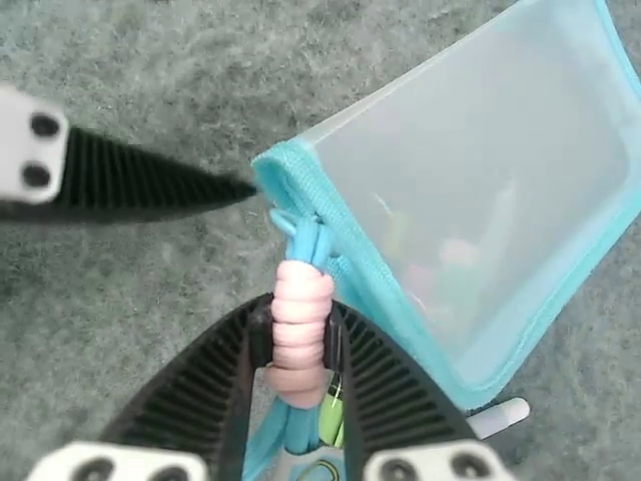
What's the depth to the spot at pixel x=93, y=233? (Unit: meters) about 0.214 meters
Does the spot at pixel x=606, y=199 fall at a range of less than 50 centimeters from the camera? yes
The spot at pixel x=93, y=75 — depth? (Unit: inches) about 8.5 inches
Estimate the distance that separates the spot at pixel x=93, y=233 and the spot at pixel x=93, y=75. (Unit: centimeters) about 7.5 centimeters
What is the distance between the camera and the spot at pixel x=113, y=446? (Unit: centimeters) about 7.5 centimeters
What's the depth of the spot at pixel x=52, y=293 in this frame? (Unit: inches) about 8.3 inches
